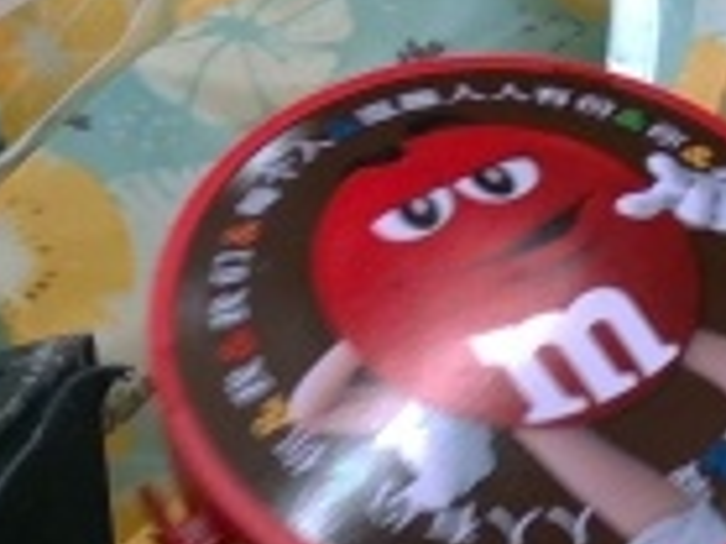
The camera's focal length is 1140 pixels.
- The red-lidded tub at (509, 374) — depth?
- About 9.6 cm
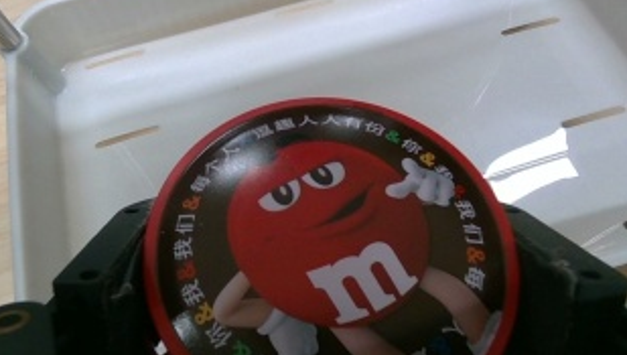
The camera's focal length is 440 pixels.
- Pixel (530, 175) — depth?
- About 22.2 cm
